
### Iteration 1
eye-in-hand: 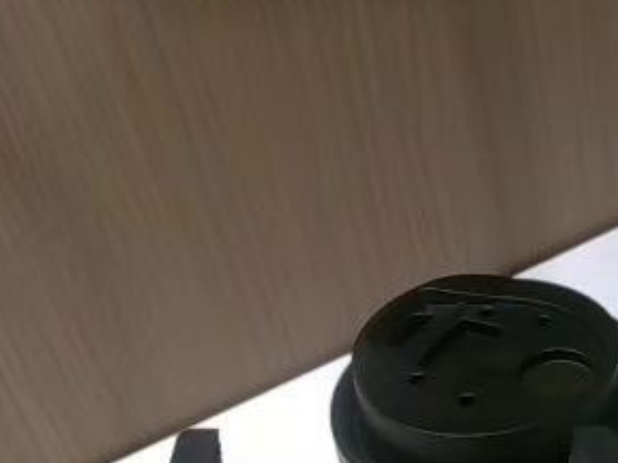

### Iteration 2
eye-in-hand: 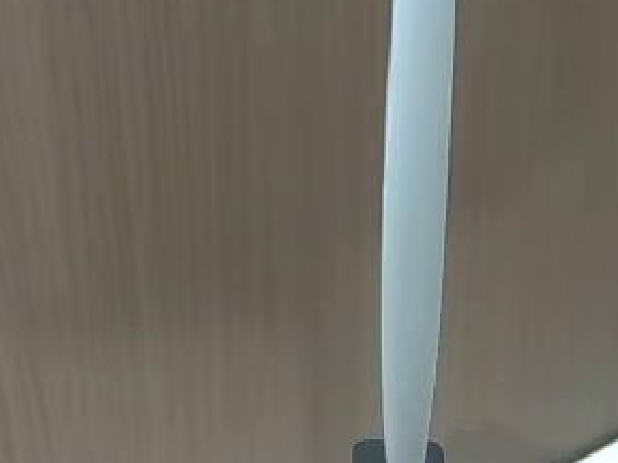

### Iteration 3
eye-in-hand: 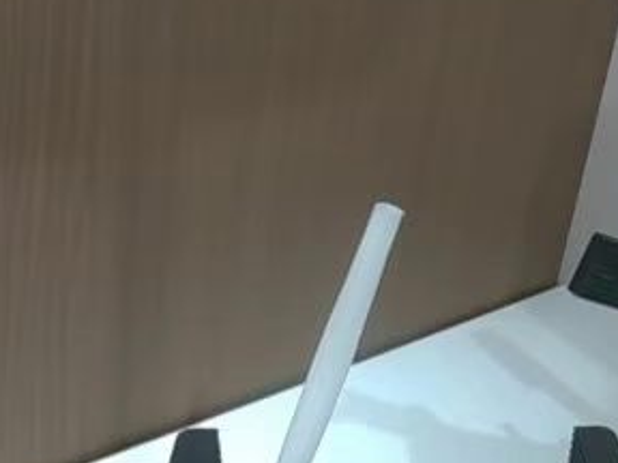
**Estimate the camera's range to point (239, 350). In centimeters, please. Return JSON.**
{"answer_cm": 53.0}

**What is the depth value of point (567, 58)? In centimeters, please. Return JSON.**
{"answer_cm": 71.5}

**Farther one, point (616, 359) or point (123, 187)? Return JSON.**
{"answer": "point (616, 359)"}

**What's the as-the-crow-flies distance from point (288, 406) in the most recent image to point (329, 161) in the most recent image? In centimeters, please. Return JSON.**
{"answer_cm": 16.2}

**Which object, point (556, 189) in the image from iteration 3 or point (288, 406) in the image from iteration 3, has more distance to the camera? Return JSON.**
{"answer": "point (556, 189) in the image from iteration 3"}

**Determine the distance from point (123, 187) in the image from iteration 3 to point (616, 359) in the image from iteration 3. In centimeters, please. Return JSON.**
{"answer_cm": 47.9}

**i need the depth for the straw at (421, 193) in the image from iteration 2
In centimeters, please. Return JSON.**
{"answer_cm": 14.4}

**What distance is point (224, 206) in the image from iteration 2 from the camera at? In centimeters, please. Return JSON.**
{"answer_cm": 34.4}

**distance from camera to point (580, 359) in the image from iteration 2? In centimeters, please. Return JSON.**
{"answer_cm": 53.0}

